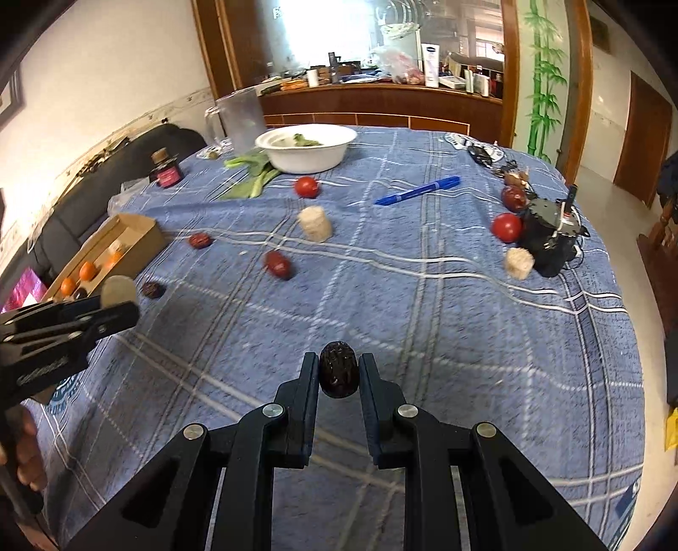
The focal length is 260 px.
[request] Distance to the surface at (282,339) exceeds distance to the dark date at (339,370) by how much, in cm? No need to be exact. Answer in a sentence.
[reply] The surface at (282,339) sits 6 centimeters further back.
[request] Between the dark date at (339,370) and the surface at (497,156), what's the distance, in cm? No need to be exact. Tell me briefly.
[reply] Somewhere around 48 centimeters.
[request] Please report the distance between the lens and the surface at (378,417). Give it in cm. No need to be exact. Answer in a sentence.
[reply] That's 8 centimeters.
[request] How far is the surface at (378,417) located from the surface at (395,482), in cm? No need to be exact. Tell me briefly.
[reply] Looks like 8 centimeters.
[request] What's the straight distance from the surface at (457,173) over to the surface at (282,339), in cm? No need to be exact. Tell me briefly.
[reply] Approximately 32 centimeters.
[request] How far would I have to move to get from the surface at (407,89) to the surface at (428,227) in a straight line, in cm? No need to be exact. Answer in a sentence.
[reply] They're about 72 centimeters apart.
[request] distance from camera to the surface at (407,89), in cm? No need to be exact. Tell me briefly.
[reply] Somewhere near 63 centimeters.
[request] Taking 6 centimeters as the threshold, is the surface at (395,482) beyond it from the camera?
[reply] Yes
